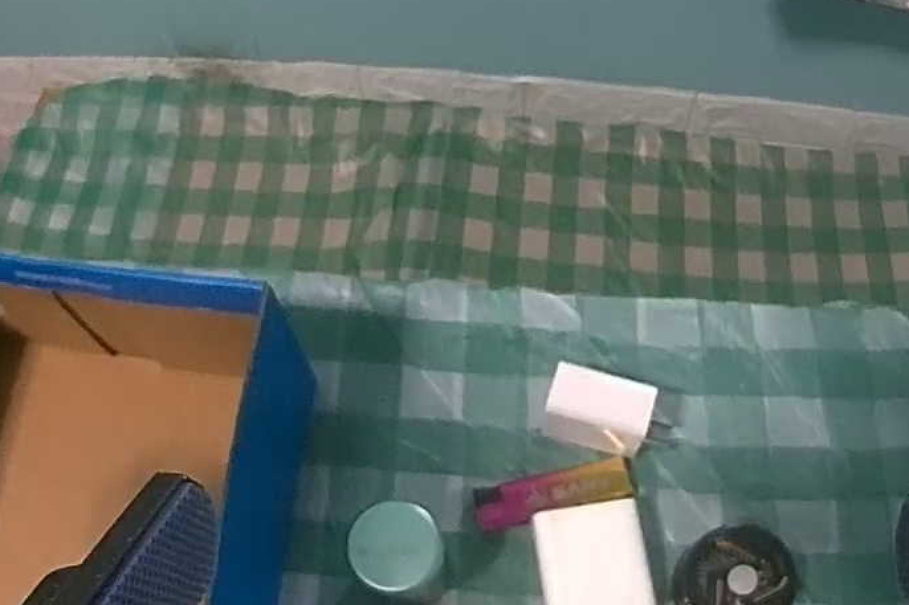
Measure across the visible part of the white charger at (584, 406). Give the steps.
Physical size ≈ 5.2 cm
Endpoints: (546, 396), (651, 426)
Apparent size = √((651 − 546)² + (426 − 396)²) = 109 px
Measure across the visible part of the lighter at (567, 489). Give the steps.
Physical size ≈ 8.2 cm
Endpoints: (473, 514), (629, 473)
Apparent size = √((629 − 473)² + (514 − 473)²) = 161 px
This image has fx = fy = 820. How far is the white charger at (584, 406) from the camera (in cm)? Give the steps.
Depth = focal length × physical size / apparent size = 820 × 5.2 / 109 = 39.1 cm
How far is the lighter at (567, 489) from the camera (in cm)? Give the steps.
Depth = focal length × physical size / apparent size = 820 × 8.2 / 161 = 41.8 cm
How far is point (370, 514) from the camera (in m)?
0.338
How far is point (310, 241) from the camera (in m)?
0.873
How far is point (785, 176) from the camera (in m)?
0.930
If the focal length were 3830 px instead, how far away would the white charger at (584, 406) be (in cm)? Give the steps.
Depth = focal length × physical size / apparent size = 3830 × 5.2 / 109 = 182.7 cm
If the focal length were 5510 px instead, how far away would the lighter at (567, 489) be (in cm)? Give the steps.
Depth = focal length × physical size / apparent size = 5510 × 8.2 / 161 = 280.6 cm
